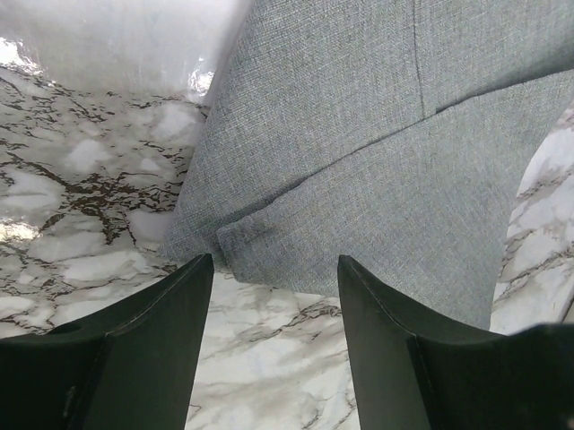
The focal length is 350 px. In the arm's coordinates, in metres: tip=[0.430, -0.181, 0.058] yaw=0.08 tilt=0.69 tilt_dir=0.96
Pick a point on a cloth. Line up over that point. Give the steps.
Cloth: at (375, 129)
Where the gripper would land: (256, 246)
Offset right in the picture ≈ 0.076 m
Offset up in the picture ≈ 0.049 m
Picture right, in the arm's axes = (cos(yaw), sin(yaw)) = (cos(0.08), sin(0.08)) = (0.997, 0.080)
Picture up, in the arm's axes = (-sin(yaw), cos(yaw)) = (-0.080, 0.997)
Move = offset right × picture right + offset up × picture up = 0.076 × (0.997, 0.080) + 0.049 × (-0.080, 0.997) = (0.072, 0.055) m
New position = tip + move = (0.430, -0.181) + (0.072, 0.055) = (0.502, -0.126) m
Distance to move = √(0.072² + 0.055²) = 0.091 m
Lined up to begin with (within 0.02 m)? 0.091 ≥ 0.02, so no
